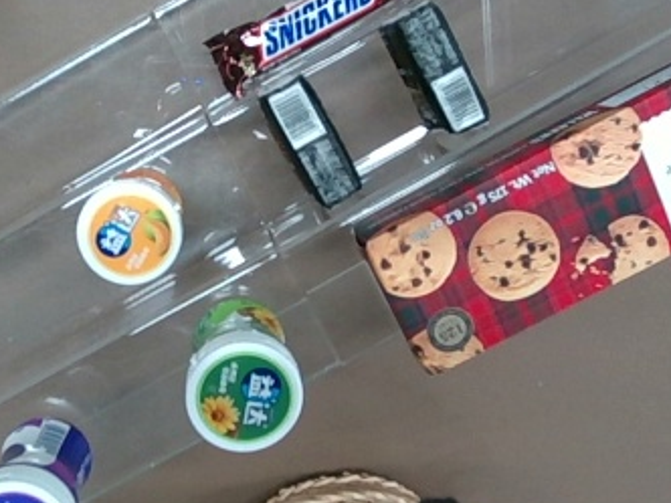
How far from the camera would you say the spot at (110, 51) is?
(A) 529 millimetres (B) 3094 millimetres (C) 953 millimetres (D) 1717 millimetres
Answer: (A) 529 millimetres
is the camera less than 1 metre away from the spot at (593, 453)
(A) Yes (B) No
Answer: (A) Yes
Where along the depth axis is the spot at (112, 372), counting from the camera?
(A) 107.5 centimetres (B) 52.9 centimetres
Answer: (B) 52.9 centimetres
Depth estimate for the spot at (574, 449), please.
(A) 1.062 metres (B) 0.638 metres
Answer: (B) 0.638 metres
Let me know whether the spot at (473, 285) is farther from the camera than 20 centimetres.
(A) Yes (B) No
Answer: (A) Yes
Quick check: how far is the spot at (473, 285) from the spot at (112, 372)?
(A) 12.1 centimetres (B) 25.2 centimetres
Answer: (B) 25.2 centimetres
